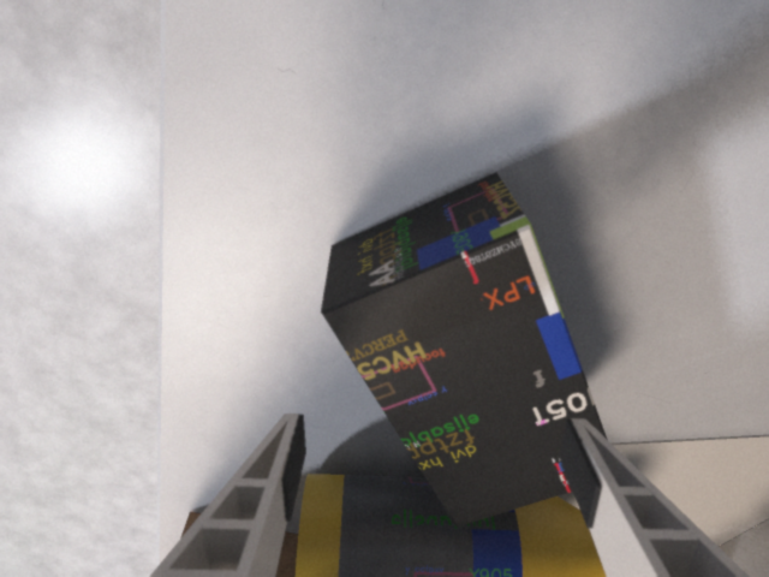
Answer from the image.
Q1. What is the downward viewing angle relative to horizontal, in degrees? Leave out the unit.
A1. 60

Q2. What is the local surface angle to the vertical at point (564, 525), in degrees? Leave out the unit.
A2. 11

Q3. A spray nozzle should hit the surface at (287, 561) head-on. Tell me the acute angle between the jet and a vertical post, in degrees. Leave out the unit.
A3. 90

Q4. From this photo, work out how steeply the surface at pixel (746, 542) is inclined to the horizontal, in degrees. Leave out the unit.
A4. 90

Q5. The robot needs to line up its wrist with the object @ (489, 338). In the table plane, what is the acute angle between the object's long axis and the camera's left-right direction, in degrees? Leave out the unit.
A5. 65

